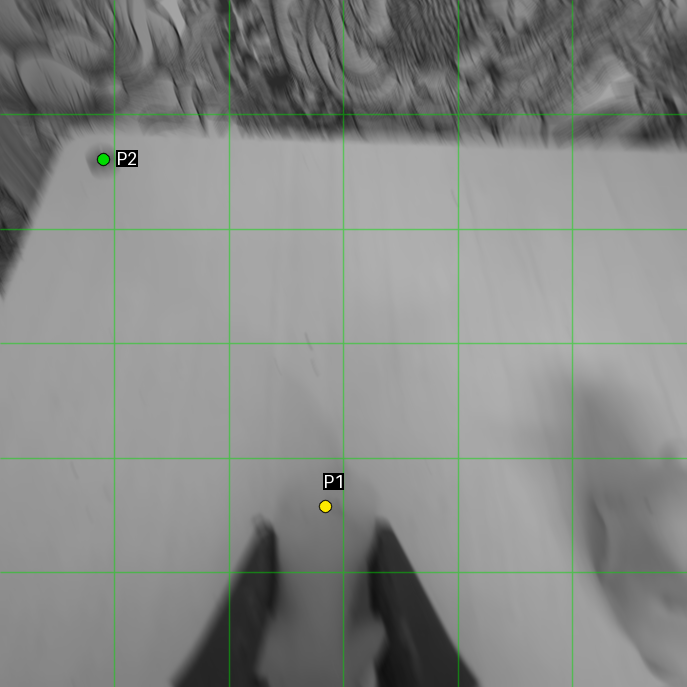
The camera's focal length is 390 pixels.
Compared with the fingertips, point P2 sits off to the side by 3.6 in to the left.
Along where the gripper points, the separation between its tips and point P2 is 4.5 in.
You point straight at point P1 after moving 0.0 in to the right and 0.6 in up.
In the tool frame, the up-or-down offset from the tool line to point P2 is 2.9 in up.
